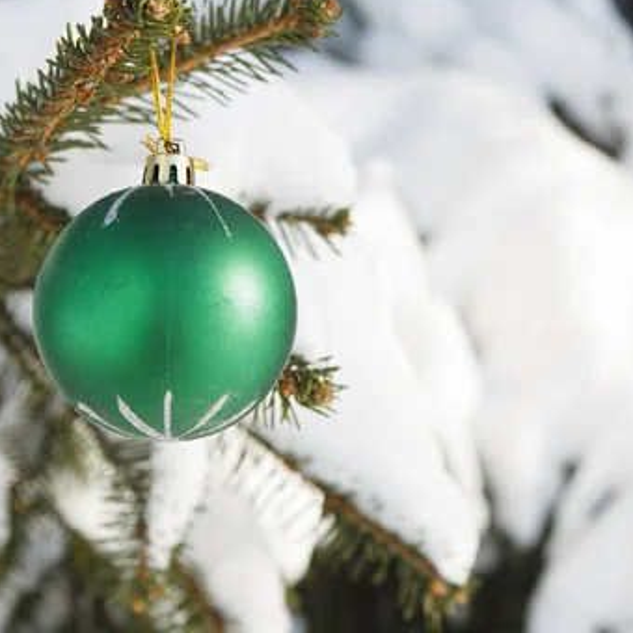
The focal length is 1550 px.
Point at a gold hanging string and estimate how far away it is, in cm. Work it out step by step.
Pixel: (159, 95)
Opposite edges: (166, 149), (172, 40)
Apparent span = √((172 - 166)² + (149 - 40)²) = 109 px
Real span ≈ 2.6 cm
Depth = focal length · real span / apparent span = 1550 · 2.6 / 109 = 37.0 cm
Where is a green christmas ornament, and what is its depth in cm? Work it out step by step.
Pixel: (164, 306)
Opposite edges: (153, 436), (179, 142)
Apparent span = √((179 - 153)² + (436 - 142)²) = 295 px
Real span ≈ 6.6 cm
Depth = focal length · real span / apparent span = 1550 · 6.6 / 295 = 34.7 cm
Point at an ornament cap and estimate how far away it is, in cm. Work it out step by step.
Pixel: (172, 164)
Opposite edges: (144, 162), (209, 166)
Apparent span = √((209 - 144)² + (166 - 162)²) = 65 px
Real span ≈ 1.6 cm
Depth = focal length · real span / apparent span = 1550 · 1.6 / 65 = 38.2 cm
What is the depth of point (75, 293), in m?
0.348
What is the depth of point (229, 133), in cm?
44.0
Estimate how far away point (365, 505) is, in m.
0.438
